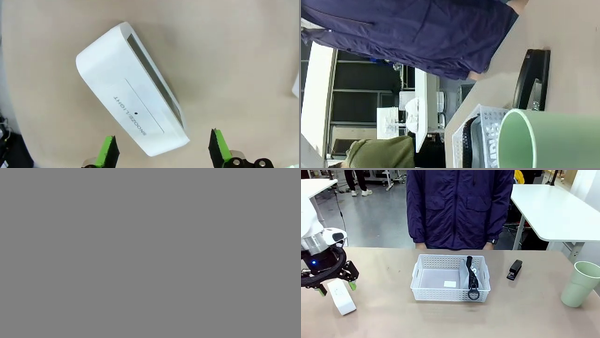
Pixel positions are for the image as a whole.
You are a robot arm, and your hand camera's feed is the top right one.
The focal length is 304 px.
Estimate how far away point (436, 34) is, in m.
0.742
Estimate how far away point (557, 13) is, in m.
0.491
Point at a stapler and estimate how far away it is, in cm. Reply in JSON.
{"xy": [533, 77], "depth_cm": 51.7}
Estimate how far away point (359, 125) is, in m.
5.274
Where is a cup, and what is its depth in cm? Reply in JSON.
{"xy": [571, 154], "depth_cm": 25.7}
